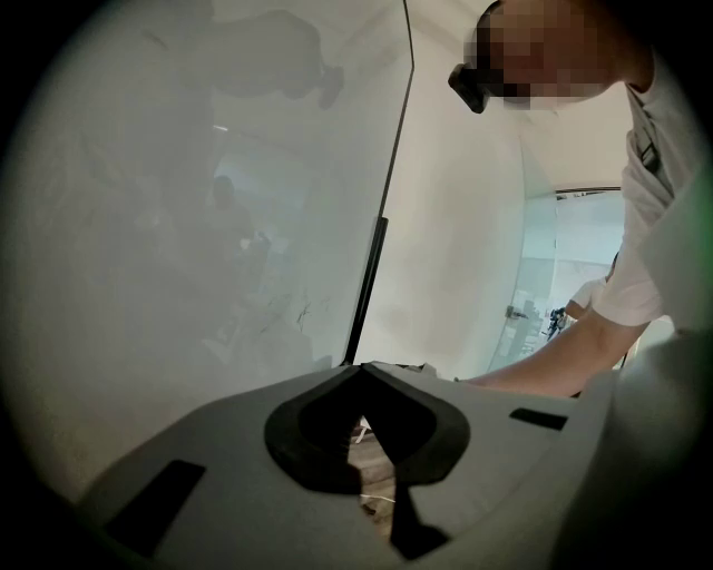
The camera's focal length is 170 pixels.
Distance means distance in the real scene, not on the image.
If I drew a straight line from the spot at <487, 245> to the spot at <392, 324>, how long would it be?
686mm

i need the depth for the spot at <392, 324>
846mm

Given 1600mm, is the spot at <487, 245> nearer the camera than that?
yes

Range to the spot at <361, 360>?
872mm

